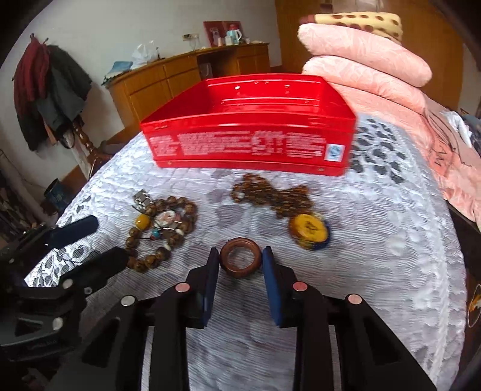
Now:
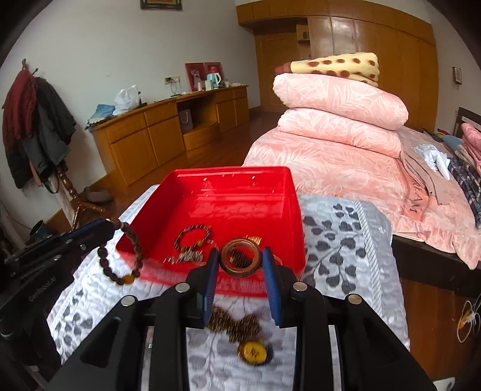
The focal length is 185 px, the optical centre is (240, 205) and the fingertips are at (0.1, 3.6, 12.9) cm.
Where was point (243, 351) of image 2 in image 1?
[296, 225]
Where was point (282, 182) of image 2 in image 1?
[316, 92]
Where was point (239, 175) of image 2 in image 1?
[273, 83]
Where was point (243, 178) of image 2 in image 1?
[277, 86]
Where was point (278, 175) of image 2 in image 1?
[314, 84]
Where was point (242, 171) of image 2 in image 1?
[276, 78]
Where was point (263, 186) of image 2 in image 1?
[297, 96]
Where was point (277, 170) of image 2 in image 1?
[313, 79]
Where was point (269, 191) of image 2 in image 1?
[303, 101]
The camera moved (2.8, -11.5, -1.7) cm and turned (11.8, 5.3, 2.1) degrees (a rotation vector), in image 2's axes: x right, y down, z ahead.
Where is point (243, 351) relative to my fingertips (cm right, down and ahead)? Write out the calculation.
Match in image 1: (296, 225)
Lens distortion: too large to triangulate
Depth by eye ~ 15.5 cm
Right of the camera ~ 0.3 cm
Down from the camera ~ 15.9 cm
From the fingertips = (right, down, depth) - fingertips = (0.3, 15.9, 15.5) - (0.1, 3.6, 12.9) = (0.2, 12.3, 2.6) cm
Between the fingers? no
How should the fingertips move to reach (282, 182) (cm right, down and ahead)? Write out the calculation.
Match in image 1: (316, 92)
Lens distortion: too large to triangulate
Depth by eye ~ 36.1 cm
Right of the camera ~ 8.4 cm
Down from the camera ~ -4.5 cm
From the fingertips = (right, down, depth) - fingertips = (8.4, -4.5, 36.1) - (0.1, 3.6, 12.9) = (8.3, -8.1, 23.2) cm
Between the fingers? no
